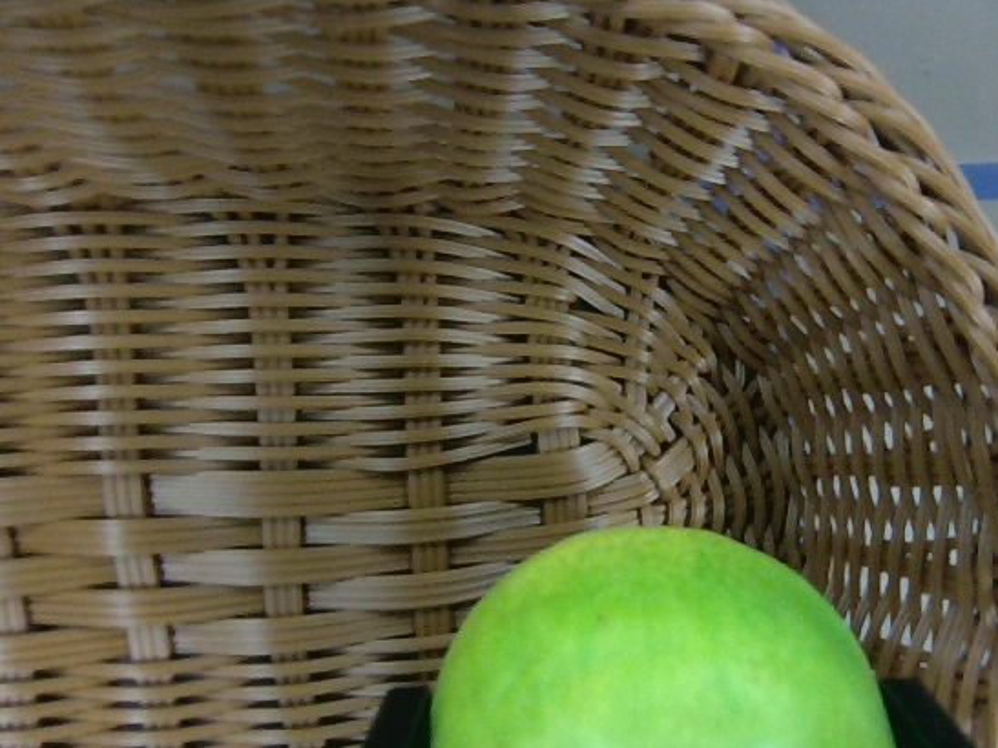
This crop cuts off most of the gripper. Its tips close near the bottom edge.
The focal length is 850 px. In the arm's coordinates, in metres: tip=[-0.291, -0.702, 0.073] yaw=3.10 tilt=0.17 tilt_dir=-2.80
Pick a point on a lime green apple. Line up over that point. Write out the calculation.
Lime green apple: pixel (650, 688)
Going straight down, the gripper lands at: (650, 712)
Gap right in the image ~ -0.007 m
Gap up in the image ~ 0.019 m
Image right, in the arm's axes = (cos(yaw), sin(yaw)) = (cos(3.10), sin(3.10)) = (-0.999, 0.042)
Image up, in the arm's axes = (-sin(yaw), cos(yaw)) = (-0.042, -0.999)
Move = gap right * image right + gap up * image up = -0.007 * (-0.999, 0.042) + 0.019 * (-0.042, -0.999) = (0.006, -0.019) m
Goal = tip + move = (-0.291, -0.702) + (0.006, -0.019) = (-0.285, -0.721) m
Distance to move = sqrt(0.006**2 + (-0.019)**2) = 0.01992 m
Lined up before moving (within 0.02 m)? 0.01992 < 0.02, so yes
